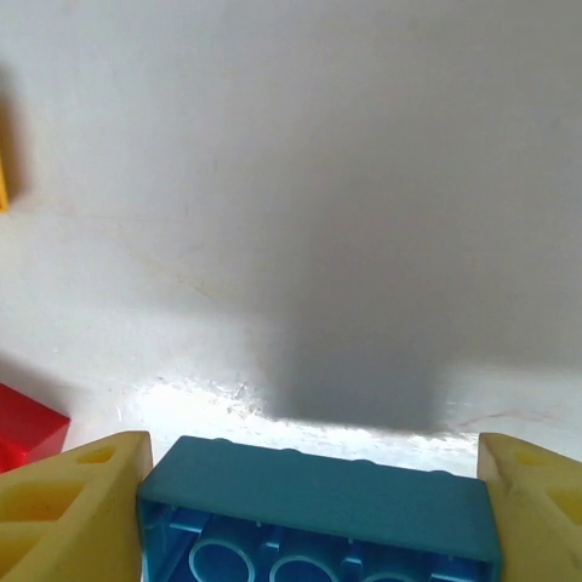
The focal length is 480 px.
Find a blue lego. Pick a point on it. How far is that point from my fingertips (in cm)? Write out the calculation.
Where the fingertips would meet: at (314, 461), depth ≈ 9.4 cm
Blue lego: at (230, 512), depth ≈ 7.6 cm
Forward = object depth - fingertip depth = 7.6 - 9.4 = -1.8 cm
Right of the fingertips ≈ -1.4 cm
Down from the fingertips ≈ 0.2 cm
Total distance = sqrt(forward^2 + right^2 + down^2) = sqrt((-1.8)^2 + (-1.4)^2 + 0.2^2) = 2.3 cm
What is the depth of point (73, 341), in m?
0.142
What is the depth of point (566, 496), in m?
0.069
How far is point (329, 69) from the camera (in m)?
0.112
